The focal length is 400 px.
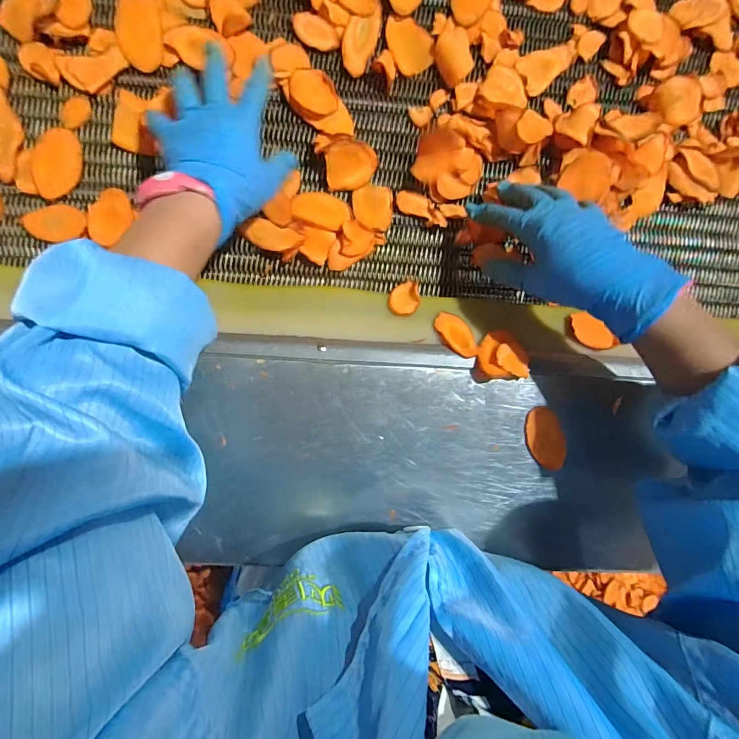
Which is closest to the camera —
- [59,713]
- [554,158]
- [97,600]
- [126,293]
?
[59,713]

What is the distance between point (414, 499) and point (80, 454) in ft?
0.841

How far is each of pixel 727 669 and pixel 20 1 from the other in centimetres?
72.5

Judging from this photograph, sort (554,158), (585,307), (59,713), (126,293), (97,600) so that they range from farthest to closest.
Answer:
1. (554,158)
2. (585,307)
3. (126,293)
4. (97,600)
5. (59,713)

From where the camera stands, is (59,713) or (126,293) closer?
(59,713)

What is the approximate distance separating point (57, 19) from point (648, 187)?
604mm

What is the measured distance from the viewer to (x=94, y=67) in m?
0.388

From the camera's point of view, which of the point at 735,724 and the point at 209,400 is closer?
the point at 735,724

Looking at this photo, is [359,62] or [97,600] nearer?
[97,600]

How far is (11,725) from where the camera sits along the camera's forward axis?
0.134m

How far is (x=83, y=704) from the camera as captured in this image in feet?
0.478

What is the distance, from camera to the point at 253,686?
0.609 ft

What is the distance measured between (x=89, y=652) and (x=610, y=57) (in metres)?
0.652

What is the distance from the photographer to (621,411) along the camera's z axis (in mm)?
381

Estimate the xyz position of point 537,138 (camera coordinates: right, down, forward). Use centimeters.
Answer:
(17.0, -23.4, 40.8)

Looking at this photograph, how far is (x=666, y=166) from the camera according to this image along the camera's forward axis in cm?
42.7

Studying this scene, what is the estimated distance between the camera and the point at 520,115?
39.7 centimetres

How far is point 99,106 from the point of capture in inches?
15.40

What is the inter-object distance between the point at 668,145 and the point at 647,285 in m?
0.253

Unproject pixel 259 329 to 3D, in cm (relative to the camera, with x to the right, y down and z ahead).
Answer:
(-10.2, -3.8, 37.5)

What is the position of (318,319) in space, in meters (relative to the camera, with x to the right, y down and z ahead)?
(-0.049, -0.048, 0.387)

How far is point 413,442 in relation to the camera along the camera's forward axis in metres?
0.363

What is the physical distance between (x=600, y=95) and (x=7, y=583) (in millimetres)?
611
